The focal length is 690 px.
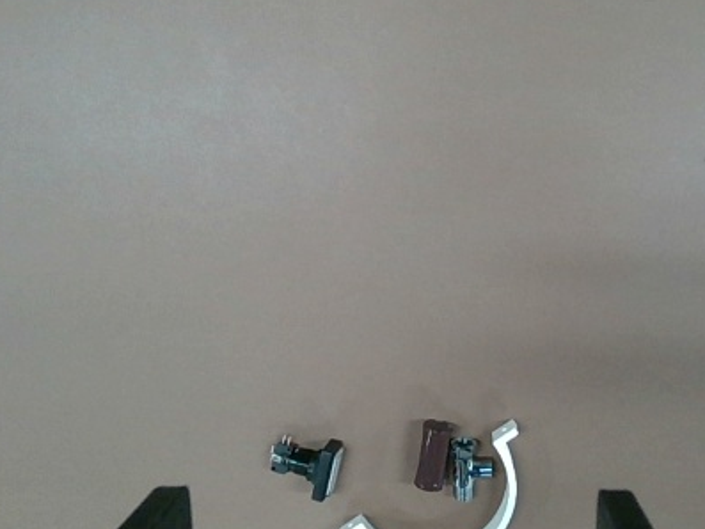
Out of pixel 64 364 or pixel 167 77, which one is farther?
pixel 64 364

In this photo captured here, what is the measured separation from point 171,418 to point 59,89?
31.6cm

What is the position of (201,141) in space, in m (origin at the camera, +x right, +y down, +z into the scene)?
(-0.134, -0.111, 0.641)

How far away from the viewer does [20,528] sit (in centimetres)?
70.5

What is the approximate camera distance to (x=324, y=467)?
25.38 inches

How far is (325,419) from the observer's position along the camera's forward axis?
2.184 ft

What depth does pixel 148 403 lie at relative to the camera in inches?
26.69

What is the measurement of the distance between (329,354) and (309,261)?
0.089 m

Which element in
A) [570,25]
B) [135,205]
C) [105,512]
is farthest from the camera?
[105,512]

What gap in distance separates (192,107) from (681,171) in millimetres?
450

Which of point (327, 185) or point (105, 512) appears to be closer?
point (327, 185)

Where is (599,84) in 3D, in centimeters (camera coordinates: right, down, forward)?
(22.4, -16.4, 60.3)

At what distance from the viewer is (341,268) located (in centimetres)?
64.5

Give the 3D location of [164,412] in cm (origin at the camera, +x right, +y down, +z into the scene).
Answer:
(-17.6, 14.1, 67.8)

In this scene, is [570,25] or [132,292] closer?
[570,25]

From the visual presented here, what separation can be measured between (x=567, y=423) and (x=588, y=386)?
0.042 m

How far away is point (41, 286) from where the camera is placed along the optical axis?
2.203 ft

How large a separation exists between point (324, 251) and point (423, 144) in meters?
0.134

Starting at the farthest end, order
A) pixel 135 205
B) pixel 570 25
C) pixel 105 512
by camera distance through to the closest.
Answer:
pixel 105 512 → pixel 135 205 → pixel 570 25

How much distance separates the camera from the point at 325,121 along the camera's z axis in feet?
2.064

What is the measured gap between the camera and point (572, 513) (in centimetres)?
65.7

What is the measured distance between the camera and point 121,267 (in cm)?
66.3

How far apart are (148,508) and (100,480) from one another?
1.985 feet
